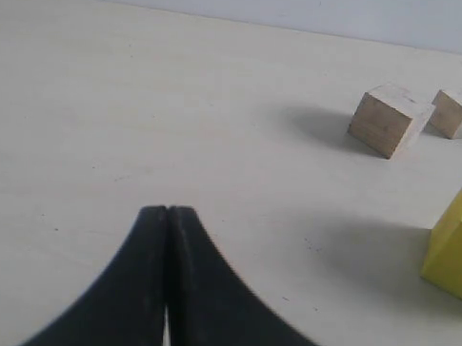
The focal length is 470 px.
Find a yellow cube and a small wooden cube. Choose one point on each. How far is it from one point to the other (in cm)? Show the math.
Yellow cube: at (449, 263), depth ≈ 32.8 cm
Small wooden cube: at (390, 119), depth ≈ 44.5 cm
Offset across the image ≈ 10.1 cm
Depth offset = 44.5 - 32.8 = 11.7 cm
Straight-line distance = √(offset across the image² + depth offset²) = √(10.1² + 11.7²) = 15.5 cm
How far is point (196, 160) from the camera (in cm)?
41.3
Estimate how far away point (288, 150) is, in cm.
44.4
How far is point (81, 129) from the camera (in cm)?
42.3
